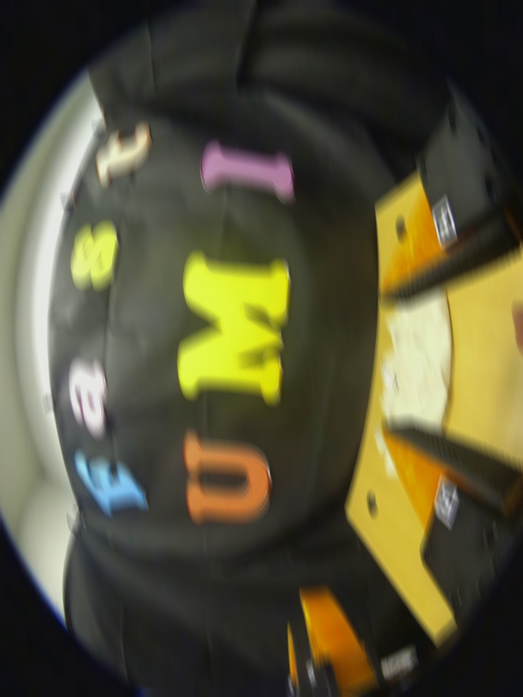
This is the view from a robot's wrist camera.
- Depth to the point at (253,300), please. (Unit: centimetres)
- 67.3 centimeters
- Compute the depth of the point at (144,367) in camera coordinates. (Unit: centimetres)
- 69.1 centimeters
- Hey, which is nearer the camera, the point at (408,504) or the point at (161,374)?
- the point at (408,504)
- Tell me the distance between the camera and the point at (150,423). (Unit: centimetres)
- 70.4 centimeters
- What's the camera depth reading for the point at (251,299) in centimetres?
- 67.3 centimeters
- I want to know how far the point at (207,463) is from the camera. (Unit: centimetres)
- 70.8 centimeters
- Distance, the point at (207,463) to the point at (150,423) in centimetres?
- 24.7 centimeters
